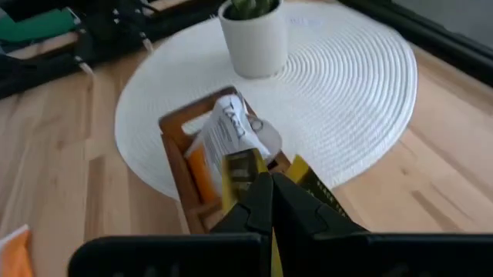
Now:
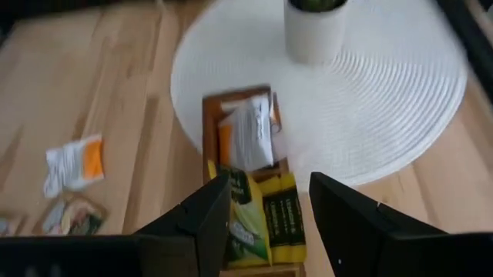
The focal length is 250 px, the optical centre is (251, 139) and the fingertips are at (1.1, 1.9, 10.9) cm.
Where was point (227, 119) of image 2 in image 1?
[195, 142]
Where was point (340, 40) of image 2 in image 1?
[285, 44]
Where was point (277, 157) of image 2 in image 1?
[272, 150]
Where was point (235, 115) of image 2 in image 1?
[203, 131]
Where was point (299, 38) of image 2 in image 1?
[245, 49]
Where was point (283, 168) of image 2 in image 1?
[283, 165]
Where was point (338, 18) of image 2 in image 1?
[278, 17]
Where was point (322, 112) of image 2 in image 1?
[296, 114]
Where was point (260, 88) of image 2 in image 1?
[224, 90]
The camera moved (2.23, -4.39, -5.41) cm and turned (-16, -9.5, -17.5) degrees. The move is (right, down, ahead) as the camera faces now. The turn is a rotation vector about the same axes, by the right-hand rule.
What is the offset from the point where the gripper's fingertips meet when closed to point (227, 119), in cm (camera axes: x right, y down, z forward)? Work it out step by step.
Same point in image 1: (195, 142)
Lens distortion: small
With the camera's turn undone = (195, 142) rotated by (16, 9.5, 17.5) degrees = (248, 61)
Shift in y = 61 - 119 = -58 px
Pixels from centre = 61 - 139 = -78 px
Depth = (focal length * move down - pixels from centre * move ahead) / shift = (250 * (-4.39) - (-78) * (-5.41)) / (-58) = (-1097.5 - 421.98) / (-58) = -1519.48 / (-58) = 26.2 cm
Right of the camera = (x - centre x) * depth / focal length = (227 - 251) * 26.2 / 250 = -2.5 cm
Down from the camera = (y - centre y) * depth / focal length = (119 - 139) * 26.2 / 250 = -2.1 cm
From the fingertips = (right, down, depth) - fingertips = (-2.5, -2.1, 26.2) - (1.1, 1.9, 10.9) = (-3.6, -4.0, 15.3) cm
Would the fingertips close on that exact spot? no
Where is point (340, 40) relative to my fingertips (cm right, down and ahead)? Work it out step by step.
Same point in image 1: (285, 44)
Lens distortion: small
With the camera's turn undone = (285, 44) rotated by (16, 9.5, 17.5) degrees = (383, -29)
Shift in y = -29 - 40 = -69 px
Pixels from centre = -29 - 139 = -168 px
Depth = (focal length * move down - pixels from centre * move ahead) / shift = (250 * (-4.39) - (-168) * (-5.41)) / (-69) = (-1097.5 - 908.88) / (-69) = -2006.38 / (-69) = 29.1 cm
Right of the camera = (x - centre x) * depth / focal length = (340 - 251) * 29.1 / 250 = 10.4 cm
Down from the camera = (y - centre y) * depth / focal length = (40 - 139) * 29.1 / 250 = -11.5 cm
From the fingertips = (right, down, depth) - fingertips = (10.4, -11.5, 29.1) - (1.1, 1.9, 10.9) = (9.3, -13.4, 18.2) cm
Would the fingertips close on that exact spot? no
